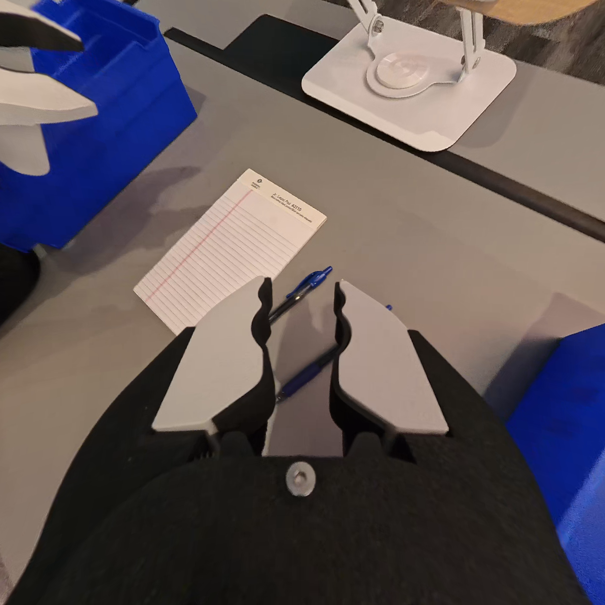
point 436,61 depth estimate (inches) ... 12.4
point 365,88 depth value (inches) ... 12.9
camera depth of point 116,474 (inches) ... 2.0
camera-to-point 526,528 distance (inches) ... 1.8
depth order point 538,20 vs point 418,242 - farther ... point 418,242
